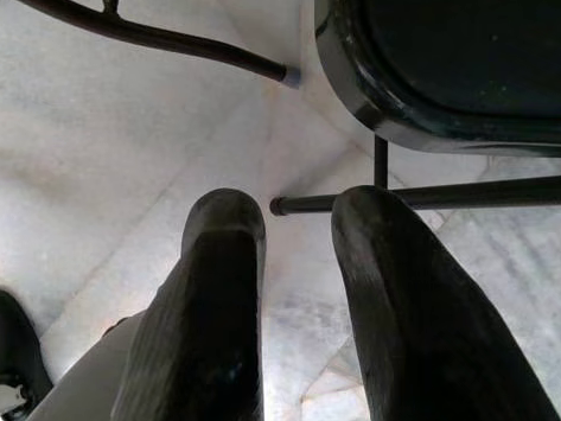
Q1. Camera distance of the black chair located at (x=493, y=44)? No need to be exact.
A1. 24 cm

Q2. Camera distance of the spot at pixel (x=390, y=30)? No need to be exact.
A2. 23 cm

Q3. Camera distance of the spot at pixel (x=288, y=233)? No need to be exact.
A3. 65 cm

Q4. Camera distance of the spot at pixel (x=356, y=29)? No need to be exact.
A4. 23 cm

Q5. Camera distance of the spot at pixel (x=548, y=114)? No need to be exact.
A5. 25 cm

